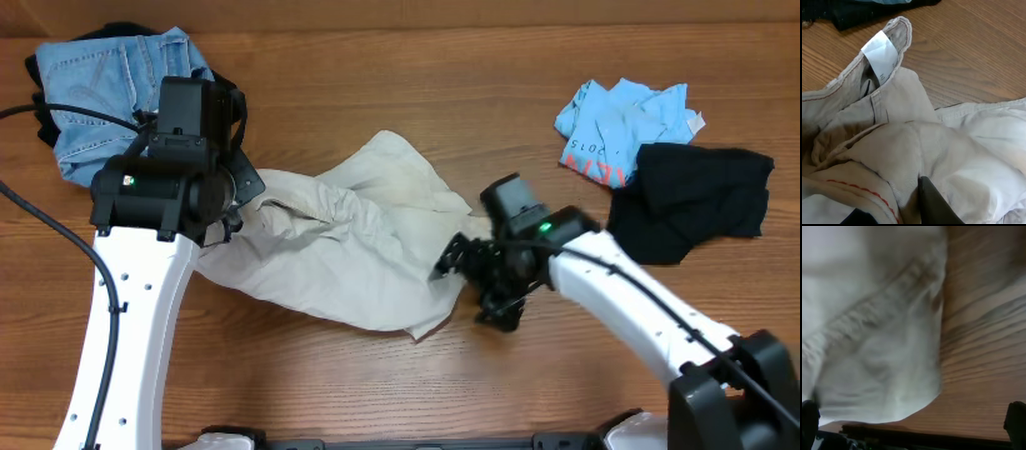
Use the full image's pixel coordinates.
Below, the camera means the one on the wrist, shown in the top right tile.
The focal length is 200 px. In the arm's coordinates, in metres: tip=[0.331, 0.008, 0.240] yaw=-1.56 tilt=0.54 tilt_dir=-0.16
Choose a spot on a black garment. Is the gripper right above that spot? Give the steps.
Black garment: pixel (849, 12)
Spot straight below the gripper: (889, 143)
Gap right in the image ~ -0.067 m
Gap up in the image ~ 0.201 m
Image right, in the arm's axes = (cos(yaw), sin(yaw)) = (cos(-1.56), sin(-1.56)) = (0.011, -1.000)
Image up, in the arm's axes = (-sin(yaw), cos(yaw)) = (1.000, 0.011)
Move = gap right * image right + gap up * image up = -0.067 * (0.011, -1.000) + 0.201 * (1.000, 0.011) = (0.200, 0.069) m
New position = tip + move = (0.331, 0.008) + (0.200, 0.069) = (0.531, 0.077) m
Distance to move = sqrt(0.200**2 + 0.069**2) = 0.212 m
Lined up (within 0.02 m)? 0.212 >= 0.02, so no
